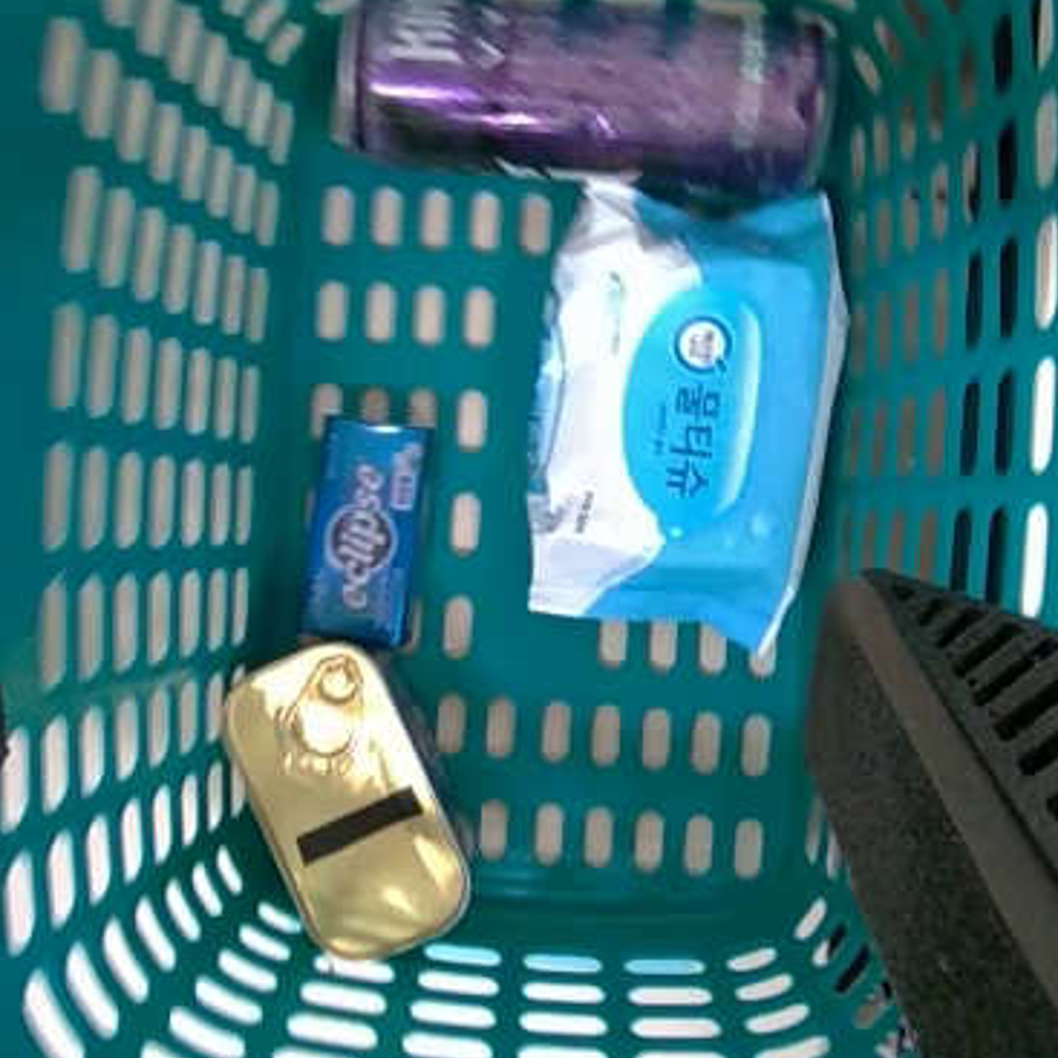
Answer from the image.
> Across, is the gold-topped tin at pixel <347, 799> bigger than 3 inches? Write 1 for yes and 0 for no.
0
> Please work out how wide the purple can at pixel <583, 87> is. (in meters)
0.057 meters.
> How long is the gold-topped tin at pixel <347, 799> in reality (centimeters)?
10.1 centimeters.
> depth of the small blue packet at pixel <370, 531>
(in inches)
15.2 inches.
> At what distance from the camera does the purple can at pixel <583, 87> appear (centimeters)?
35.6 centimeters.
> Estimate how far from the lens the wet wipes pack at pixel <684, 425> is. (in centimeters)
36.7 centimeters.
